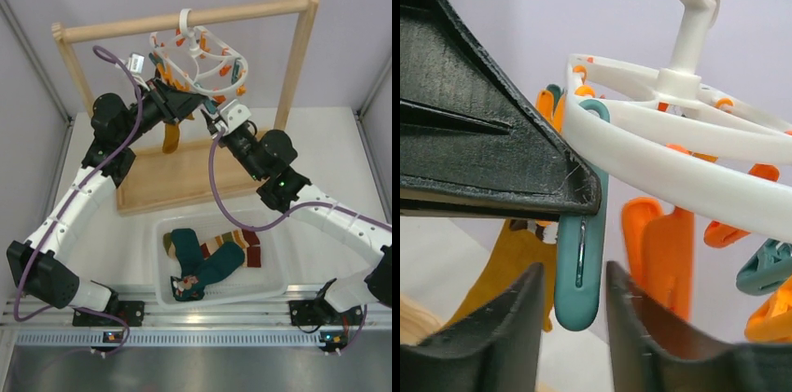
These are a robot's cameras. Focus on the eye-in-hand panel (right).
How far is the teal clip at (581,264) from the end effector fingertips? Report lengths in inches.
1.1
